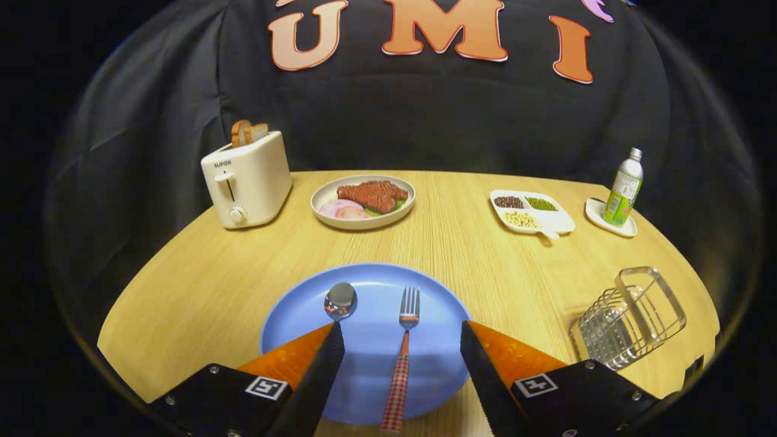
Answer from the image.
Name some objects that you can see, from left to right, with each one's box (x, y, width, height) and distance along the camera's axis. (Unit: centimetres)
1. white toaster: [201, 131, 91, 98], 36.5 cm
2. blue plate: [260, 263, 210, 162], 22.5 cm
3. white divided plate: [311, 174, 105, 56], 51.0 cm
4. metal spoon: [324, 282, 32, 39], 25.2 cm
5. brown cooked meat: [337, 180, 71, 34], 46.4 cm
6. white divided plate: [490, 189, 86, 50], 39.2 cm

